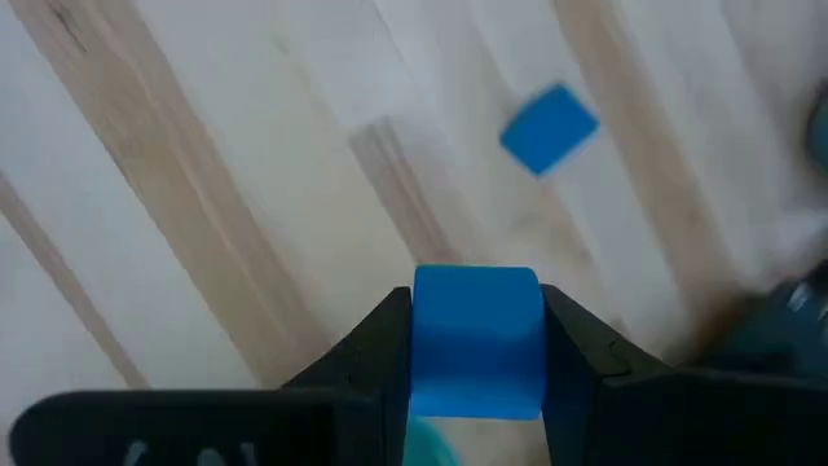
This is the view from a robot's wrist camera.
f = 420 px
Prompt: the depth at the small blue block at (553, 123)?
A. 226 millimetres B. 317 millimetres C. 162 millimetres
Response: A.

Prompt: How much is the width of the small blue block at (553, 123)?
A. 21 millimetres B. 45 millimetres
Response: B.

